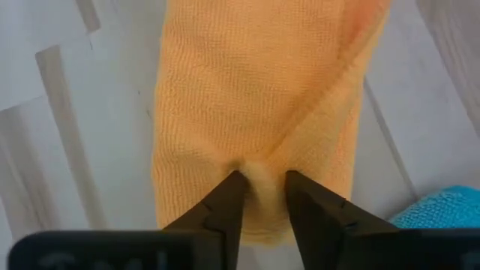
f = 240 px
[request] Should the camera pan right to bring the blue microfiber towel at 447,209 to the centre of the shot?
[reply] yes
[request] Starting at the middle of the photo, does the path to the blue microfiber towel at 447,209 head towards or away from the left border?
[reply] away from
